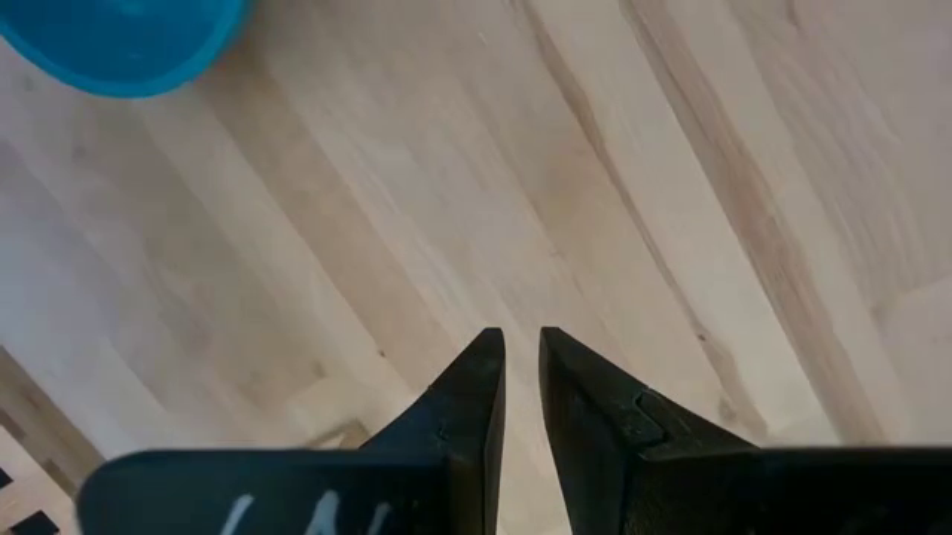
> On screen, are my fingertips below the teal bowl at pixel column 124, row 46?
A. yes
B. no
A
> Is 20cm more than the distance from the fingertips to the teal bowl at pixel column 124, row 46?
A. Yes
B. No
B
